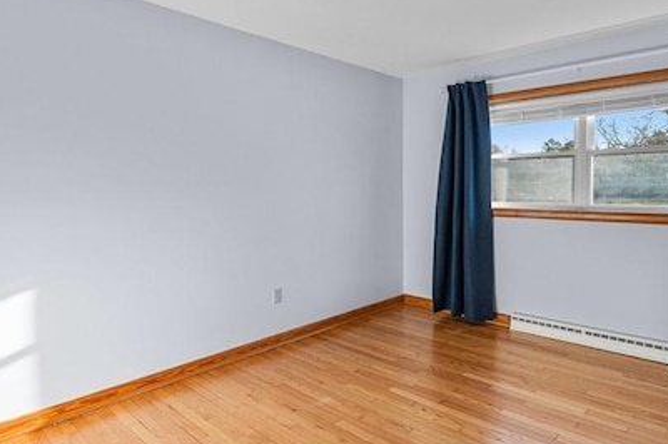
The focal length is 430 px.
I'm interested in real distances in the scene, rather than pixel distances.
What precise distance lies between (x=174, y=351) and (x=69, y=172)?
4.03ft

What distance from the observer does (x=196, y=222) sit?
306 cm

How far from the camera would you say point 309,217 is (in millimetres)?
3677

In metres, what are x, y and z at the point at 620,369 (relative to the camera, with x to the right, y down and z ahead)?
(1.88, 0.97, 2.57)

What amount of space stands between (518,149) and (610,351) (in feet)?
5.64

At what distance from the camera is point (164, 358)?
9.73ft

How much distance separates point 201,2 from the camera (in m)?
2.71

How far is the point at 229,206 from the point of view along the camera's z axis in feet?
10.5

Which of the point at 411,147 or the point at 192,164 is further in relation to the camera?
the point at 411,147

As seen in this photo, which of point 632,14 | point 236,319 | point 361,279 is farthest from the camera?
point 361,279

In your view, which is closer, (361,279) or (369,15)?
(369,15)

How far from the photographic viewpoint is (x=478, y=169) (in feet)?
11.5

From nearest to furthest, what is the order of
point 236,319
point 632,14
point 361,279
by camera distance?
point 632,14 < point 236,319 < point 361,279

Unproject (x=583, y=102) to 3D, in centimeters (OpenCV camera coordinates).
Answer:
(190, -91, 294)

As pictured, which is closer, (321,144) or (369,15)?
(369,15)

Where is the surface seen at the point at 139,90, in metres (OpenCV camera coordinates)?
(-1.12, -0.80, 2.78)

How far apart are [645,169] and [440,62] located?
1938mm

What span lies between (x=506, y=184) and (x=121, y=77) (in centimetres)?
290

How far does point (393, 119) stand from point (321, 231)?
4.60 ft

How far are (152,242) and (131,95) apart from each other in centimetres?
89

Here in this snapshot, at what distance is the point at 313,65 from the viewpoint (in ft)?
11.8

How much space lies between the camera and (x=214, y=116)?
309 centimetres

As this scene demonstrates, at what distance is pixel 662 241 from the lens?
259 centimetres
